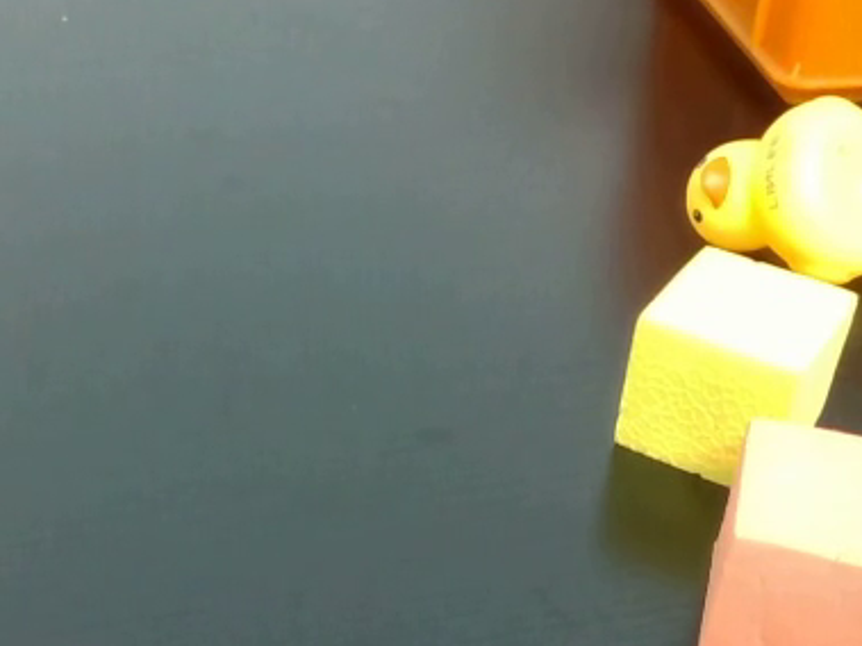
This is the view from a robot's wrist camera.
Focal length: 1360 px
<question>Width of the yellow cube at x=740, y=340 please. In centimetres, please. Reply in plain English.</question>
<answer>The true width of the yellow cube at x=740, y=340 is 4.3 cm.</answer>
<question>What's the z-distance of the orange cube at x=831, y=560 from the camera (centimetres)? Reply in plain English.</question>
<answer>The distance between the lens and the orange cube at x=831, y=560 is 22.4 cm.</answer>
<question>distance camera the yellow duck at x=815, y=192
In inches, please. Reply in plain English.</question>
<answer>The yellow duck at x=815, y=192 appears at a camera distance of 12.6 in.</answer>
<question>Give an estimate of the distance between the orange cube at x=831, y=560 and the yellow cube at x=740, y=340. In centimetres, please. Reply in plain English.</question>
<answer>The Euclidean distance from the orange cube at x=831, y=560 to the yellow cube at x=740, y=340 measures 6.0 cm.</answer>
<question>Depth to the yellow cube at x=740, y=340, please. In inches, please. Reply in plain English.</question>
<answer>The z-distance from the camera to the yellow cube at x=740, y=340 is 10.6 in.</answer>
